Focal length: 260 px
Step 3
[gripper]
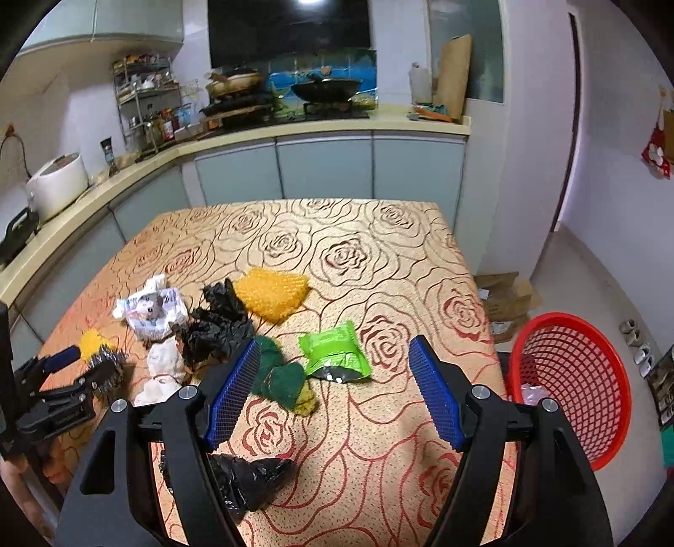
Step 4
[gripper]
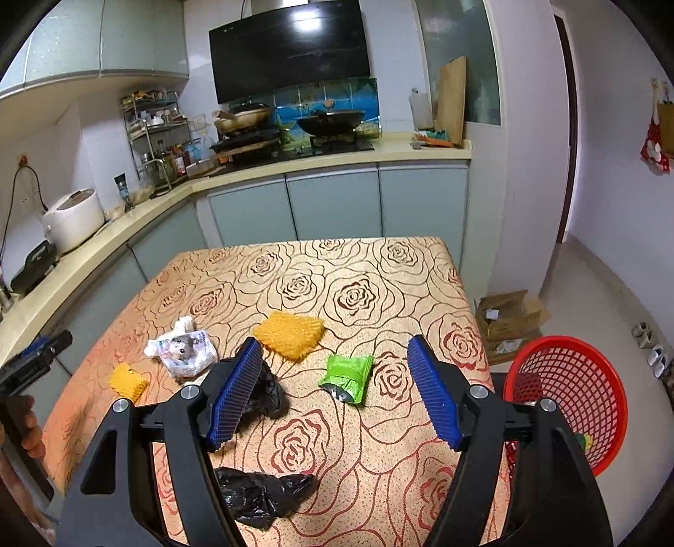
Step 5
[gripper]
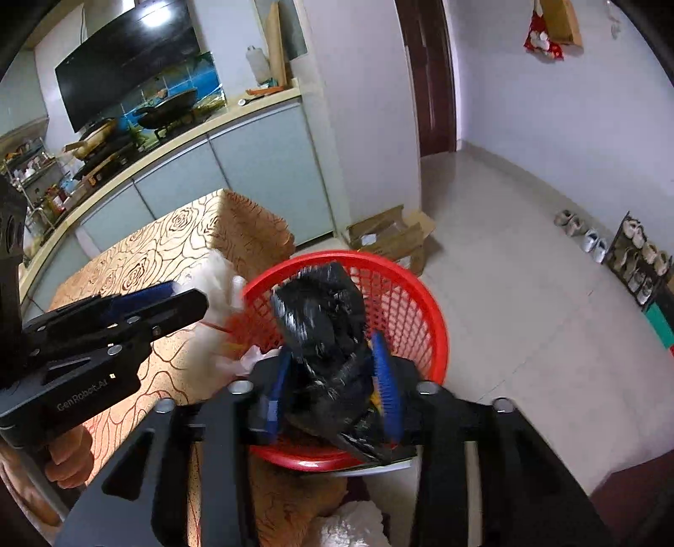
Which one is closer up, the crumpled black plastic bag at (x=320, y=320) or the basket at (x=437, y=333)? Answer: the crumpled black plastic bag
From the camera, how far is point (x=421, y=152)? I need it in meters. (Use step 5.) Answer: 1.838 m
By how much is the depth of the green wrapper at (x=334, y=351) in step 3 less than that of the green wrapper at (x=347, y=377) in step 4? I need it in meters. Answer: 0.036 m
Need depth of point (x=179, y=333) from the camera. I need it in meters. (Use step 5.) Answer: 0.229 m
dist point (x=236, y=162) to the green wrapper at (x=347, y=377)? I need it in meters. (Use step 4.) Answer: 1.285 m
